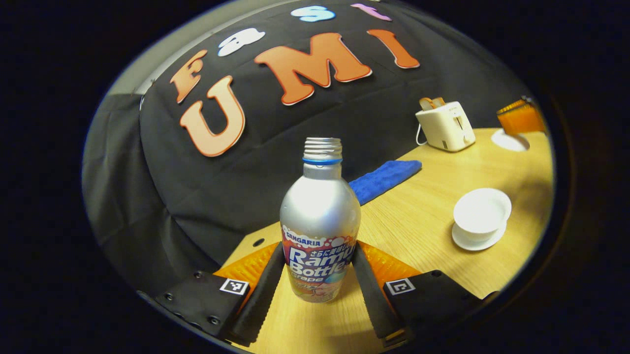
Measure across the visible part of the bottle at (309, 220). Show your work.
True span ≈ 5.5 cm
Edge pixels: (280, 220), (360, 220)
Span in pixels = 360 − 280 = 80 px
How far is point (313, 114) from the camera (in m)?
0.45
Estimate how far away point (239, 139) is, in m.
0.46
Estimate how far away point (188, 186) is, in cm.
48.8
